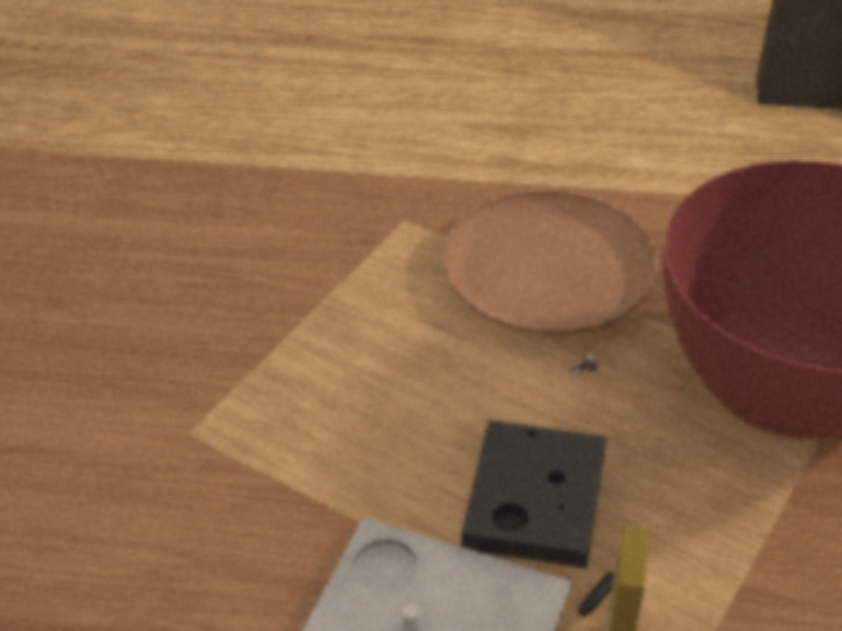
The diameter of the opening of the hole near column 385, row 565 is 45mm.
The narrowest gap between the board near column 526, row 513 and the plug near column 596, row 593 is 14mm.
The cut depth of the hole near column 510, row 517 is 12mm.
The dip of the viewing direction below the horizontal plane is 43 deg.
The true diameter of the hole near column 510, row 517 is 26mm.
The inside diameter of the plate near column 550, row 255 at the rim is 179mm.
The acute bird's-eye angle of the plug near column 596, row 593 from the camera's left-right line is 50 deg.
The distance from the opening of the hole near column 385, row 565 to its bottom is 6mm.
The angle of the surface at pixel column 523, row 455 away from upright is 90 deg.
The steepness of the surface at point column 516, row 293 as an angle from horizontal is 0 deg.
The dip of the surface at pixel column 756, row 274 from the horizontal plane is 60 deg.
